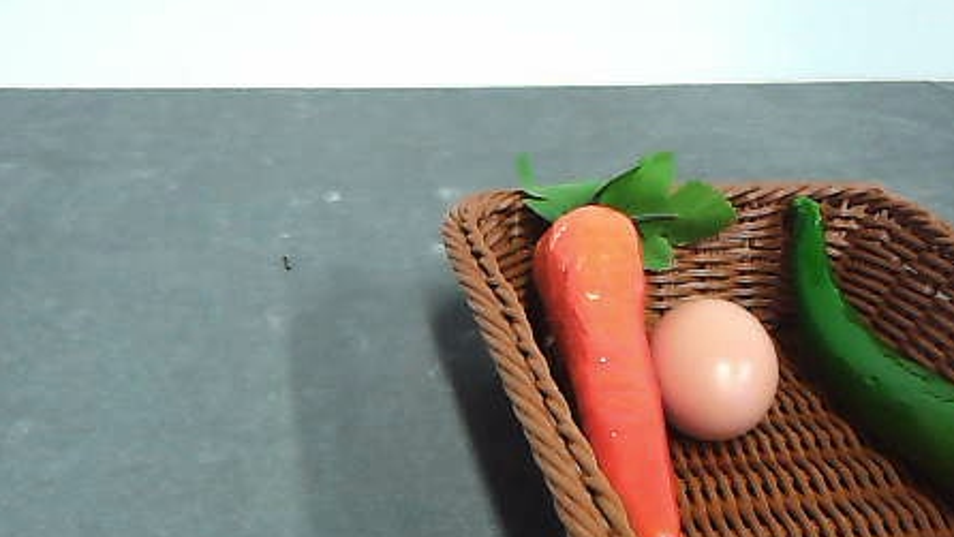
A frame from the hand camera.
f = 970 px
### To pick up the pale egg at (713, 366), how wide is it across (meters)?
That'd be about 0.041 m.

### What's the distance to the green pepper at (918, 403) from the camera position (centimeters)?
Around 31.9 cm.

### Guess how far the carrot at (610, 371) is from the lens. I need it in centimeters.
About 31.2 cm from the camera.

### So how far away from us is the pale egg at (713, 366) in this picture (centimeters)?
It's roughly 31.8 cm from the lens.

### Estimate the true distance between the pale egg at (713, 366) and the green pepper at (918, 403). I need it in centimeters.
Around 6.8 cm.

